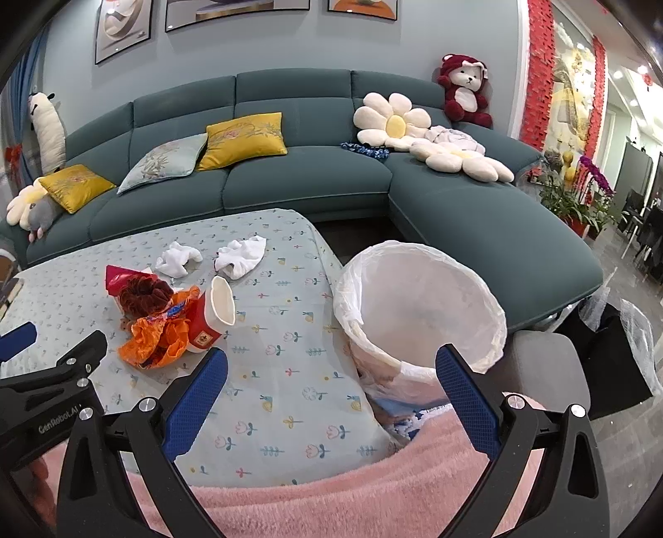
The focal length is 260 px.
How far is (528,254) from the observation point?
0.562 m

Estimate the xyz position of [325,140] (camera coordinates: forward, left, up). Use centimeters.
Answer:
(129.2, 4.1, 77.0)

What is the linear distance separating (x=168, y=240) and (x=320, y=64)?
149.6cm

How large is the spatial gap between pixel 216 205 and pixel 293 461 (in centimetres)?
92.7

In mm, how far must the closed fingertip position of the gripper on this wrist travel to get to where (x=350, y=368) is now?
178

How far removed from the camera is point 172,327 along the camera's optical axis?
254mm

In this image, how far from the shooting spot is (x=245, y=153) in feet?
3.282

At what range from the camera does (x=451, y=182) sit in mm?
853

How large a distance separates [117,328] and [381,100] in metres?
1.622

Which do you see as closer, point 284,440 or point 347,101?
point 284,440

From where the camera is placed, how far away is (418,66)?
51.47 inches

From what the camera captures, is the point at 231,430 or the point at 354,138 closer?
the point at 231,430

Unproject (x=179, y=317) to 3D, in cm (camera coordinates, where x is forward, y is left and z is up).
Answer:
(27.1, 18.7, -4.7)

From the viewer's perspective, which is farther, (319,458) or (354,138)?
(354,138)

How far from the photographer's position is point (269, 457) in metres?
0.207

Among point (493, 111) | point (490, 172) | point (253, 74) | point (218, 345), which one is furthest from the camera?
point (493, 111)

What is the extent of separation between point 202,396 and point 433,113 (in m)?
1.880

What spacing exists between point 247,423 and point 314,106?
1.542 meters

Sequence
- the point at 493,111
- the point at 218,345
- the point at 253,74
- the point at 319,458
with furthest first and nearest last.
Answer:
the point at 493,111 → the point at 253,74 → the point at 218,345 → the point at 319,458

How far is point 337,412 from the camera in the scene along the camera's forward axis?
0.820 ft

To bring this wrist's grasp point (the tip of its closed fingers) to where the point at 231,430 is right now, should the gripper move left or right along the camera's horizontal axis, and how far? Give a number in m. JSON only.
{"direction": "left", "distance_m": 0.109}

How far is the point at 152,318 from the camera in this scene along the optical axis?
244 mm

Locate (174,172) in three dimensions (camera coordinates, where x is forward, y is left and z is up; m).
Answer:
(0.904, 0.699, 0.468)

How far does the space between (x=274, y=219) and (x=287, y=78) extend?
122.0cm

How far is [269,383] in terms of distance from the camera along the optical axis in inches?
10.75

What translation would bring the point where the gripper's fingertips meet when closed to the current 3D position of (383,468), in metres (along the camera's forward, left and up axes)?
(0.045, -0.042, -0.127)

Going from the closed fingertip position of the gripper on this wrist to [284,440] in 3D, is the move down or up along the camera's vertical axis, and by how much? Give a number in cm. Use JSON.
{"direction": "down", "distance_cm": 12.9}
